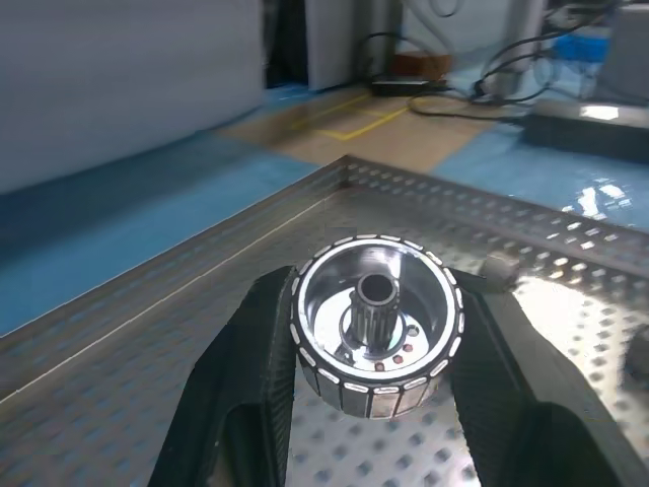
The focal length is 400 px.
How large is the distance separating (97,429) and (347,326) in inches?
8.78

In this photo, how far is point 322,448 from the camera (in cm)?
22.7

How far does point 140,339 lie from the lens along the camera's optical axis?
299mm

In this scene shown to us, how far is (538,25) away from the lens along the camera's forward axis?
72.8cm

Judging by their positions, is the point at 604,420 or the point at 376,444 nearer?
the point at 604,420

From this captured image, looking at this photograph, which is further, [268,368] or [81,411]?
[81,411]

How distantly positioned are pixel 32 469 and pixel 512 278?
1.137ft

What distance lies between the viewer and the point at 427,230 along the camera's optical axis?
0.43 metres

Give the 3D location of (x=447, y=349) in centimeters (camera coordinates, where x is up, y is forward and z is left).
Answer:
(-2.0, 7.8, -2.4)

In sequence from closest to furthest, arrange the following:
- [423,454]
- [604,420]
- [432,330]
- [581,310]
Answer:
1. [604,420]
2. [432,330]
3. [423,454]
4. [581,310]

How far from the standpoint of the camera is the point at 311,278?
9.1 cm

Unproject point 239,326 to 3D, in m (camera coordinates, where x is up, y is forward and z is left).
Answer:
(-0.015, 0.076, 0.016)

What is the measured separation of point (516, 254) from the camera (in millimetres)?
386

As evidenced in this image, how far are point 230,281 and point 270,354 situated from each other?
0.30m

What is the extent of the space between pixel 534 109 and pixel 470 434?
688 millimetres

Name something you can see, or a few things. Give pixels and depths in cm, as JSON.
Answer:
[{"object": "metal rollers", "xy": [375, 326], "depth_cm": 8.4}]

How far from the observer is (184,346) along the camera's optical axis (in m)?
0.29

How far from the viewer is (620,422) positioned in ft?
0.77
